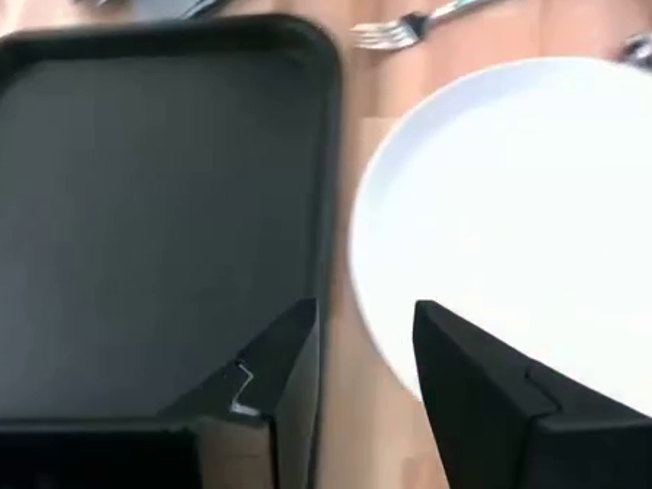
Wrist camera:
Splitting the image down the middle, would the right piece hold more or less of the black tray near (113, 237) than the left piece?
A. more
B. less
B

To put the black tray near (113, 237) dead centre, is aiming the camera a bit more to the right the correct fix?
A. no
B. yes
A

